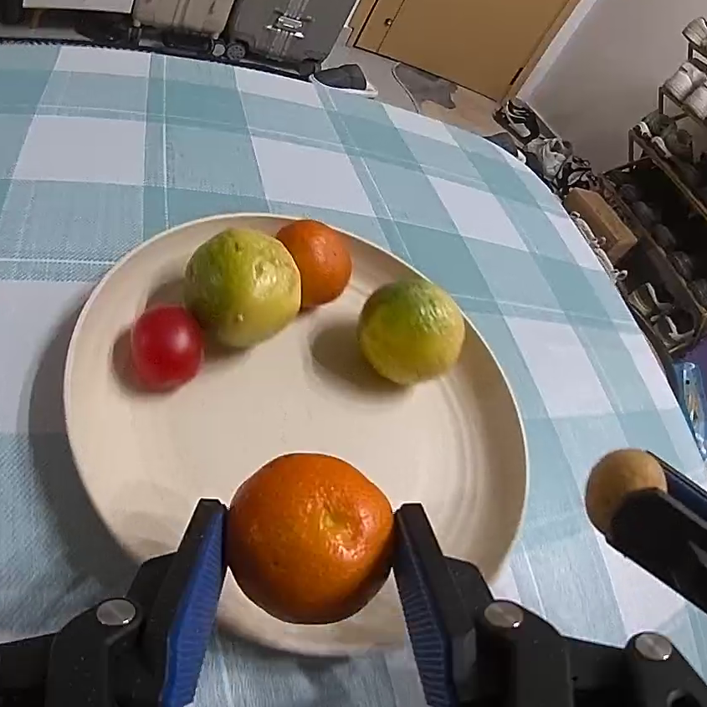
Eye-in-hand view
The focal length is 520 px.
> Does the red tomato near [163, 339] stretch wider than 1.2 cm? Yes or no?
Yes.
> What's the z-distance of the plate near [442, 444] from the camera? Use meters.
Approx. 0.237 m.
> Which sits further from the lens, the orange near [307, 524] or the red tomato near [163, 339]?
The red tomato.
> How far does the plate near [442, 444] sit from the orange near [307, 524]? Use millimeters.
Approx. 148 mm.
